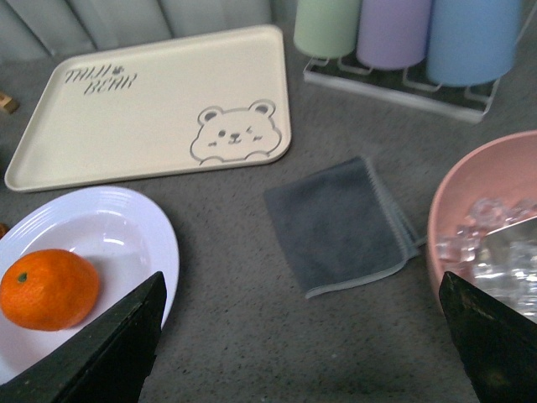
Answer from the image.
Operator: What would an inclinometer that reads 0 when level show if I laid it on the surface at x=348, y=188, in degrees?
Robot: 7
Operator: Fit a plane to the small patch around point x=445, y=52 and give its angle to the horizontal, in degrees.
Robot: 85
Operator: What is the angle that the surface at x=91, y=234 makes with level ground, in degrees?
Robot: 38
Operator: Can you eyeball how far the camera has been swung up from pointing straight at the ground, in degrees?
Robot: 33
